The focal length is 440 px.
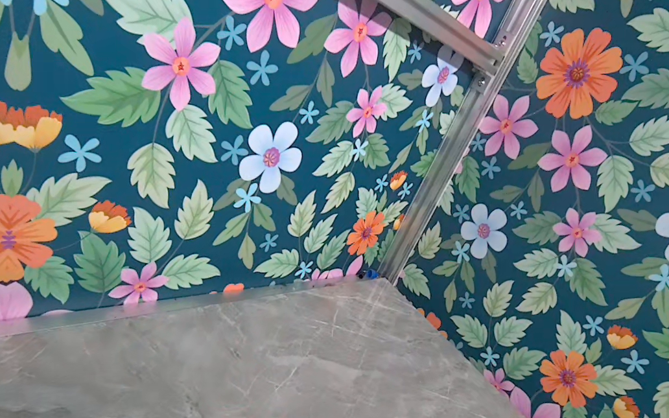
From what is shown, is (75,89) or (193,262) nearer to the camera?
(75,89)

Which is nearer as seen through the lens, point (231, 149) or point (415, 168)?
point (231, 149)

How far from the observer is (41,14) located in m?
0.373

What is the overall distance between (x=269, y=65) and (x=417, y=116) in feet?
0.916

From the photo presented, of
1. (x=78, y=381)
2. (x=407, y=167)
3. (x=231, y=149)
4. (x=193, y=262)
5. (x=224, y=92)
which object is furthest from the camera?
(x=407, y=167)

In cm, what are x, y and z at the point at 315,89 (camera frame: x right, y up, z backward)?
(-2.0, 13.1, -56.0)

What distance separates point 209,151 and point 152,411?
0.845 ft

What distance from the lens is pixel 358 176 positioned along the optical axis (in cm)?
68.4

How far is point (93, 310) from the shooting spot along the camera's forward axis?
1.632 ft

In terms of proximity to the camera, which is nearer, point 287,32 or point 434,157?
point 287,32

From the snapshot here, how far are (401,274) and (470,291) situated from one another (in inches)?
6.08

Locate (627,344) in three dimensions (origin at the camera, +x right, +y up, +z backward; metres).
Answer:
(0.433, -0.186, -0.579)

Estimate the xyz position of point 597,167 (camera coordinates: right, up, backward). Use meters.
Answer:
(0.393, 0.057, -0.625)

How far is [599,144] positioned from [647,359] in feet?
0.992

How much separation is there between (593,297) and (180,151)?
1.955 ft

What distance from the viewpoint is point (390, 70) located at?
2.034 ft

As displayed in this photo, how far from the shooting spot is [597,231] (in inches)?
24.34

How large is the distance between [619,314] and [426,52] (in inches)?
17.96

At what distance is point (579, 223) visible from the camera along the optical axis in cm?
63.7

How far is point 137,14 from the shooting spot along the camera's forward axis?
16.17 inches

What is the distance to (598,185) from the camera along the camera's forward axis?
0.623 meters

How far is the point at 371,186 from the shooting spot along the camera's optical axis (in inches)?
28.15

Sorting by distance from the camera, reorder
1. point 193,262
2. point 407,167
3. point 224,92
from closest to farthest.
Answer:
point 224,92
point 193,262
point 407,167
